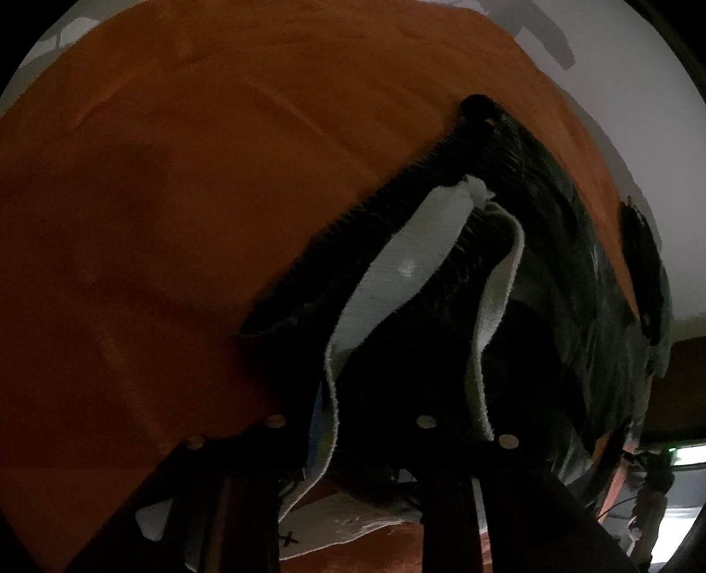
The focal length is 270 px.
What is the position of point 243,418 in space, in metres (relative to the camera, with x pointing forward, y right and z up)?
(0.116, -0.054, -0.060)

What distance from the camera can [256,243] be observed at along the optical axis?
0.447ft

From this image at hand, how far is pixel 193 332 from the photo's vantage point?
0.384 ft

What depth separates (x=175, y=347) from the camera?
11.3 centimetres

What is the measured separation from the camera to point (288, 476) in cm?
6.5

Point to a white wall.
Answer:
[640,110]

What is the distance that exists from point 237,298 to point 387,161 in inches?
5.23

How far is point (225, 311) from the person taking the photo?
12.4 cm

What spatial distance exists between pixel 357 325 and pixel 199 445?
0.253 ft

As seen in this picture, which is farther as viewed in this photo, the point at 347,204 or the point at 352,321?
the point at 347,204

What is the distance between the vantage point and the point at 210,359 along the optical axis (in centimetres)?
11.7

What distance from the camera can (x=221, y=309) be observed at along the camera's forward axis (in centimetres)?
12.4

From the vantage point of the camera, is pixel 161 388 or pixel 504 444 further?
pixel 161 388

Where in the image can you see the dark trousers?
(543, 273)

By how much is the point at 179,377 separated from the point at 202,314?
0.035 metres

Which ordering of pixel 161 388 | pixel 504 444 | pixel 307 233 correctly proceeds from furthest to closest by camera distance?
pixel 307 233, pixel 161 388, pixel 504 444

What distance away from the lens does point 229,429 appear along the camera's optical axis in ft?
0.369

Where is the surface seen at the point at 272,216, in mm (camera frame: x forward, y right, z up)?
(142, -44, 44)

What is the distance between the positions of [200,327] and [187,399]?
37 millimetres

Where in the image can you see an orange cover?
(185, 212)
